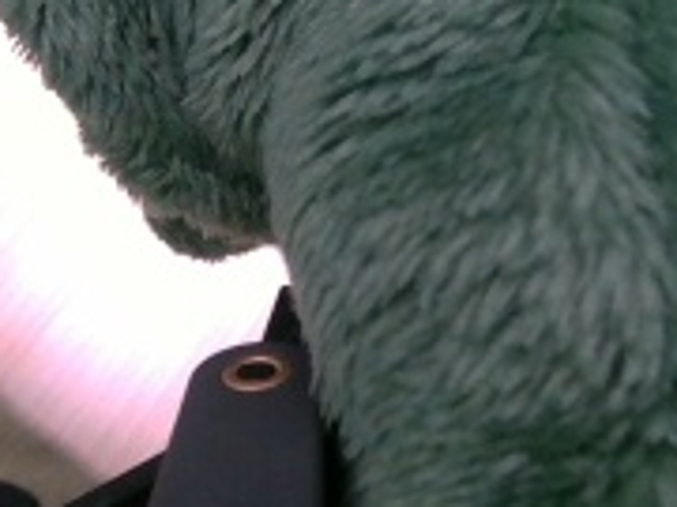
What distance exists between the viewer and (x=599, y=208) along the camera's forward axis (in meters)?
0.060

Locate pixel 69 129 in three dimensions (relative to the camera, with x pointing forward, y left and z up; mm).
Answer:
(297, 93, 44)

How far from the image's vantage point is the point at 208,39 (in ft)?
0.251

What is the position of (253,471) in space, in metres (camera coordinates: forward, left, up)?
(0.070, 0.007, -0.018)

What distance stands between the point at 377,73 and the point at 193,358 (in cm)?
21.8

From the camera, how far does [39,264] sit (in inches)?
11.23

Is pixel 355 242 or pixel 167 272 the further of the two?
pixel 167 272

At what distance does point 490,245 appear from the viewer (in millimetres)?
62

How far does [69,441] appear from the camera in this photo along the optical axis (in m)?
0.269

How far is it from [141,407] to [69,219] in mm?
69

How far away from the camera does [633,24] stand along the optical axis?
0.206ft

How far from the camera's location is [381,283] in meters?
0.067

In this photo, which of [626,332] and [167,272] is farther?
[167,272]

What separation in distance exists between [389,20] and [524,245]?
2.2 cm

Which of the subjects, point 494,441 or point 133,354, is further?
point 133,354

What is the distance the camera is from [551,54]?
2.47 inches

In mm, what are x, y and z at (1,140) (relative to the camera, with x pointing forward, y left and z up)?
(299, 116, 40)

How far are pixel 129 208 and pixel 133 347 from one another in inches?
1.87

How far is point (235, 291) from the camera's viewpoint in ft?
0.913

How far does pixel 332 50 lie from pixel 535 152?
0.065ft
